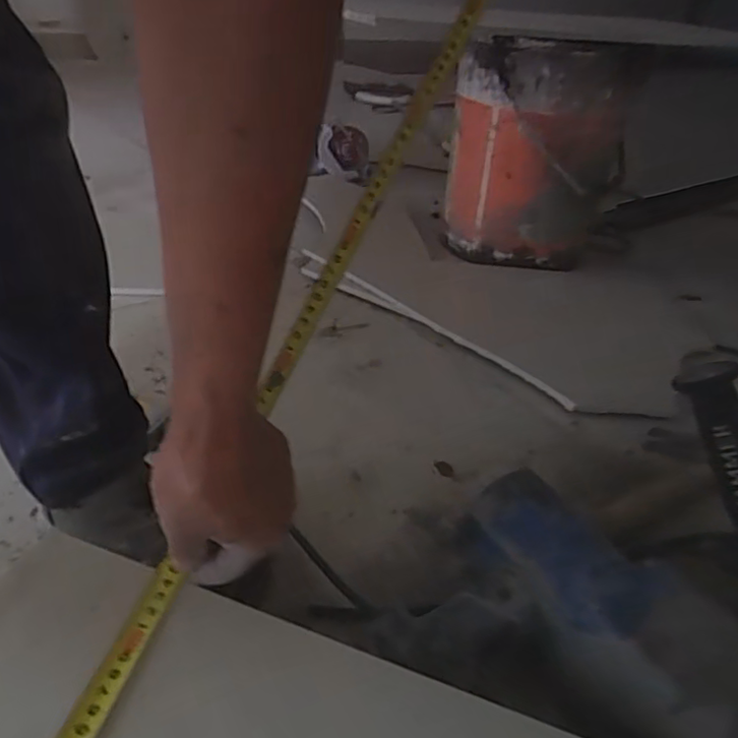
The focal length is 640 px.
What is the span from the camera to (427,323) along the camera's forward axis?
85.3 centimetres

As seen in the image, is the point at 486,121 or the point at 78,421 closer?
the point at 78,421

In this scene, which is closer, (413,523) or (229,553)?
(229,553)

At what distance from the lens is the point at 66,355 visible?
44.8 cm

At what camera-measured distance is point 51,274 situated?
1.434ft

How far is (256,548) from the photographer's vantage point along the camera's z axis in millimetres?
374

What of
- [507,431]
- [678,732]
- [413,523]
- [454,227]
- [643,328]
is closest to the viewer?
[678,732]

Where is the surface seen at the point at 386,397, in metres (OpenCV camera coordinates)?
(0.021, 0.034, 0.749)

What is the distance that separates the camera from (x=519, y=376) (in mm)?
762

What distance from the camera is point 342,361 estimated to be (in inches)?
30.99

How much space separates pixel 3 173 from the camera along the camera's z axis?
40.9cm

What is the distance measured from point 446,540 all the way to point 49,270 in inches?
14.73

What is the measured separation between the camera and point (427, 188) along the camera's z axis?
125.0 cm

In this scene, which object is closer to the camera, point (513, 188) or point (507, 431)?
point (507, 431)

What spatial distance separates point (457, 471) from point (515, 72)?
55.4cm

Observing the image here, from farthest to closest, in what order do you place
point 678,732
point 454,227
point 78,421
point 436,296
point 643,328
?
1. point 436,296
2. point 454,227
3. point 643,328
4. point 78,421
5. point 678,732

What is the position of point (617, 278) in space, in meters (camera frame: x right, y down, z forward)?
(0.372, -0.136, 0.952)

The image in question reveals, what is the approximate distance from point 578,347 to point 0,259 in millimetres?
857

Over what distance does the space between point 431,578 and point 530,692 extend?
0.145m

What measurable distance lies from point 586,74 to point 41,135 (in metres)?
0.856

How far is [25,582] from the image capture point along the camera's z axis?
15.39 inches

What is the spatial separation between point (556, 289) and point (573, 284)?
0.055 m

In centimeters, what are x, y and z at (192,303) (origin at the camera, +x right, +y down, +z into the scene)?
(-8.5, -3.2, 30.6)
